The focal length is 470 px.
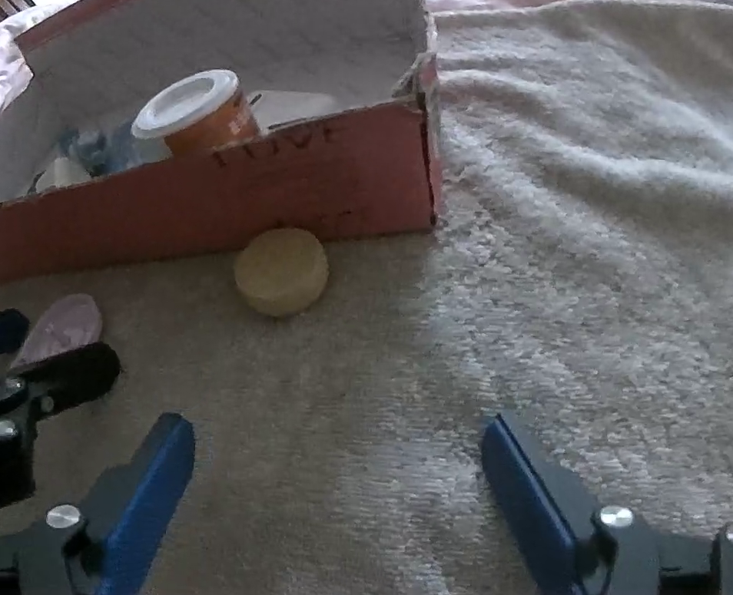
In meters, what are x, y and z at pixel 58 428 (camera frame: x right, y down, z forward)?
(-0.113, 0.049, 0.142)

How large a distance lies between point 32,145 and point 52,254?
0.163 metres

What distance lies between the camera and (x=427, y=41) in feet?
0.471

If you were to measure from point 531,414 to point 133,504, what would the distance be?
3.90 inches

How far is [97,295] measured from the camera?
0.583ft

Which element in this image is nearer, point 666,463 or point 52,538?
point 52,538

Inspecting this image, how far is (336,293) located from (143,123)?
0.292 ft

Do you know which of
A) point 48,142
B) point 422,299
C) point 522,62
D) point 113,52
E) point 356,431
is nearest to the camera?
point 356,431

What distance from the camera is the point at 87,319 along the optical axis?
0.539 ft

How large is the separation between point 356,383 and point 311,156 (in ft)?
0.228

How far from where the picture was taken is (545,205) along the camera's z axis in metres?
0.160

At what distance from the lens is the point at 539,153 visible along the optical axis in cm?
17.6

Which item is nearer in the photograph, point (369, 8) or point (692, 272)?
point (692, 272)

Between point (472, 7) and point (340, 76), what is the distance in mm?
136

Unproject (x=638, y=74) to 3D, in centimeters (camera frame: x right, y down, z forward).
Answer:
(15.1, -12.0, 20.5)

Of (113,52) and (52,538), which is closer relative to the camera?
(52,538)

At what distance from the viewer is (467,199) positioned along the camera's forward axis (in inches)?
6.66

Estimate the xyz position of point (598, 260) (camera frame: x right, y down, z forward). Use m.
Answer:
(0.077, -0.012, 0.142)

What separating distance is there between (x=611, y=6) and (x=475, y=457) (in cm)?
29.4

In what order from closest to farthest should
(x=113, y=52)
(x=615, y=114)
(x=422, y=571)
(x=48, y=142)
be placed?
(x=422, y=571) → (x=615, y=114) → (x=113, y=52) → (x=48, y=142)

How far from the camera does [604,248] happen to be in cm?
14.5

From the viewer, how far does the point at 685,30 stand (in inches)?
8.42

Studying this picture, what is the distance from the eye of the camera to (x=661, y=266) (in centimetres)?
13.6
